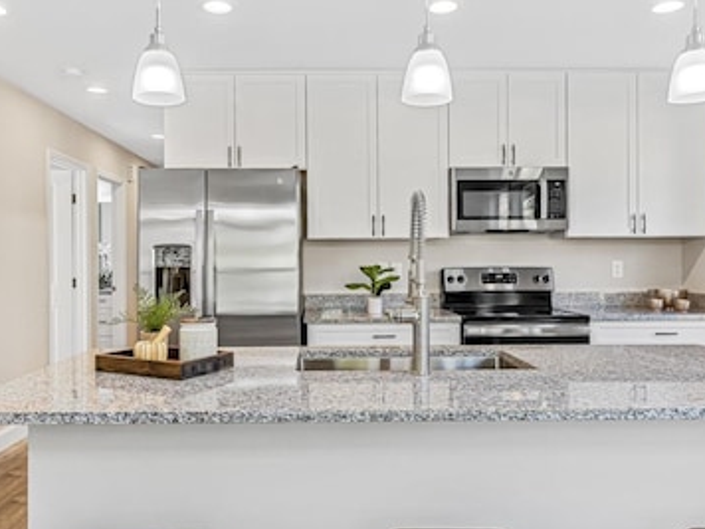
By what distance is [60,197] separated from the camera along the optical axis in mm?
6112

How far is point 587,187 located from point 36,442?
3.43 meters

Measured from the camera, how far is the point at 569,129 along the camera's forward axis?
171 inches

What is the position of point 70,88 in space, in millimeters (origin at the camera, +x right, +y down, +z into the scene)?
(-1820, -1151, 4958)

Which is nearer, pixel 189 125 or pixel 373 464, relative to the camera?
pixel 373 464

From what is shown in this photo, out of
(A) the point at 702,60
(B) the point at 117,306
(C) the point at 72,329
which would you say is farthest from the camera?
(B) the point at 117,306

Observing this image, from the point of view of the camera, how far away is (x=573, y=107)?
433 cm

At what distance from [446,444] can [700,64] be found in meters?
1.20

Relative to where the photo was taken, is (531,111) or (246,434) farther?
(531,111)

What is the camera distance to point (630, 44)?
3799mm

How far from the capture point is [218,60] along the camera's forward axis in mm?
4237

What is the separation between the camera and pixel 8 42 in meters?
3.99

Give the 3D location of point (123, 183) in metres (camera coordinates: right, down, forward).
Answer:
(-2.20, -0.79, 7.35)

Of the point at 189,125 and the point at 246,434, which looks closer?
the point at 246,434

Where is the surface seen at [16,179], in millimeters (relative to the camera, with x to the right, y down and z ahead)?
(-2165, -555, 4993)

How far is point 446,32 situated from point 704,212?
6.59 ft

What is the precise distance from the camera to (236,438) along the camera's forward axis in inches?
72.3

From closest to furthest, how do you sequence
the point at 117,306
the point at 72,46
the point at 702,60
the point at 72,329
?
the point at 702,60
the point at 72,46
the point at 72,329
the point at 117,306

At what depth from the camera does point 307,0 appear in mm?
3274

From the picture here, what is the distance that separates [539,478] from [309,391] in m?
0.62

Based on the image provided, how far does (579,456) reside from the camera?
1.78 meters

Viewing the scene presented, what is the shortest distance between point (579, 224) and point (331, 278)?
1.63 meters

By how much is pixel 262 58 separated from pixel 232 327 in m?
1.53
